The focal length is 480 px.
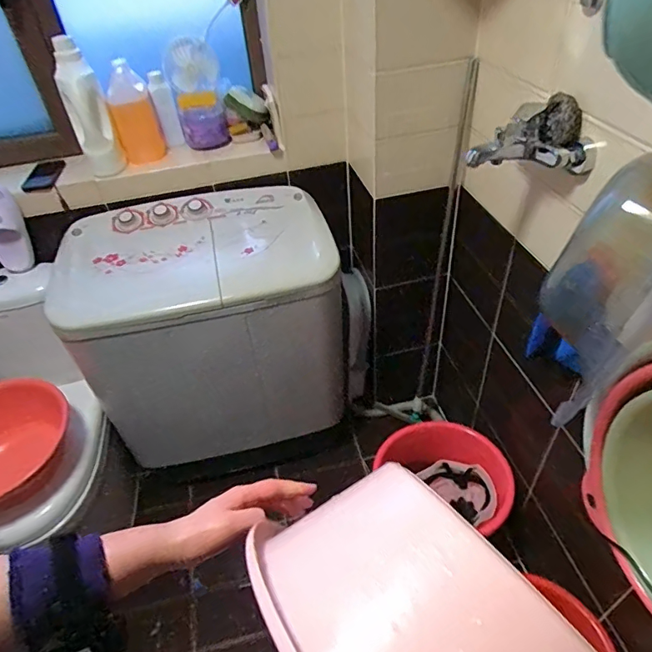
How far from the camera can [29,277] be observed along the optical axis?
1433mm

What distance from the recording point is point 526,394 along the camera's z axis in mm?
1352

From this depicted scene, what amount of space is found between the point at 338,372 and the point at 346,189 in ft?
1.955

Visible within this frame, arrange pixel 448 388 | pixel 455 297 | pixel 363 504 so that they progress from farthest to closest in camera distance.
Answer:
pixel 448 388, pixel 455 297, pixel 363 504

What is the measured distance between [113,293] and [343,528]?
108.7cm

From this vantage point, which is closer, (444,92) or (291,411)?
(444,92)

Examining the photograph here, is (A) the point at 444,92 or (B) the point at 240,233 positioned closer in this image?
(A) the point at 444,92

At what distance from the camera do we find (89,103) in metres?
1.202

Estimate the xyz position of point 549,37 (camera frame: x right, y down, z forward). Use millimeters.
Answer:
(438, -565, 935)

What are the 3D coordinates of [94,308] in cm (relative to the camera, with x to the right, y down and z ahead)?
(-64.1, -5.0, 132.5)

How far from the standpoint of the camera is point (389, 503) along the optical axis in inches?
16.28

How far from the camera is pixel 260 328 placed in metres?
1.263

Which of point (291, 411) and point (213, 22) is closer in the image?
point (213, 22)

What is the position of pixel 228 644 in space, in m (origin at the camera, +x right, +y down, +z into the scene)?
(-0.270, 0.878, 1.317)

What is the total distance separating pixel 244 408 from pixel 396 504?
3.754 ft

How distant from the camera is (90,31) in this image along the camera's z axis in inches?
45.03

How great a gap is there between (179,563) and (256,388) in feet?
3.281

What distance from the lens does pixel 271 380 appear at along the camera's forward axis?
4.740ft

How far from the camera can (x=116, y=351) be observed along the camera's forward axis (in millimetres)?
1230

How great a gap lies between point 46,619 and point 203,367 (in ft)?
3.090

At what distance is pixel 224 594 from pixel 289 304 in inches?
35.25

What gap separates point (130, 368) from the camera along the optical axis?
4.251 feet

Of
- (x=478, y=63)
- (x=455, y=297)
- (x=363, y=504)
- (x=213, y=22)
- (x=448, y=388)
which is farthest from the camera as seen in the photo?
(x=448, y=388)
